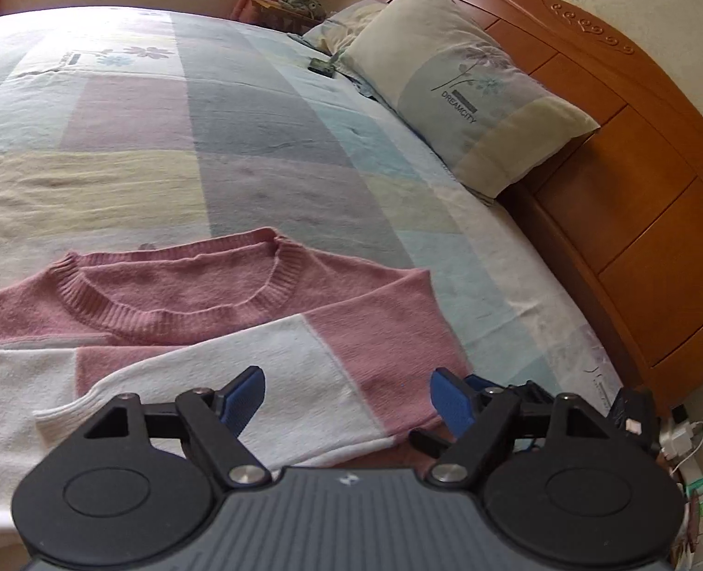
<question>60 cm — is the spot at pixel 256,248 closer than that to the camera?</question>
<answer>Yes</answer>
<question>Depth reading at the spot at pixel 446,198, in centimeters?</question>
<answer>60.6 cm</answer>
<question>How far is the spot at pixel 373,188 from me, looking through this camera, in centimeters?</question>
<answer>49.0 cm</answer>
